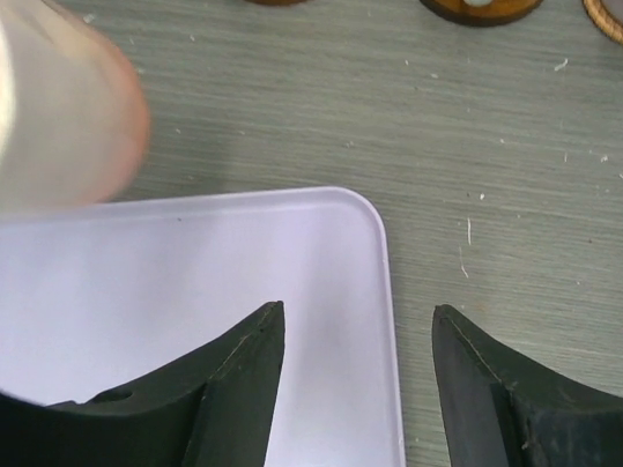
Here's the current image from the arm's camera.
For alignment with the cork coaster at (x=617, y=31), the direction of travel is right.
The fingertips would come level with the tray at (x=109, y=286) after a forward move of 8.8 centimetres.
The axial distance from the jaws to the cork coaster at (x=617, y=31) is 23.5 centimetres.
Compared with the fingertips, the tray at (x=109, y=286) sits off to the side by 15.9 centimetres to the left.
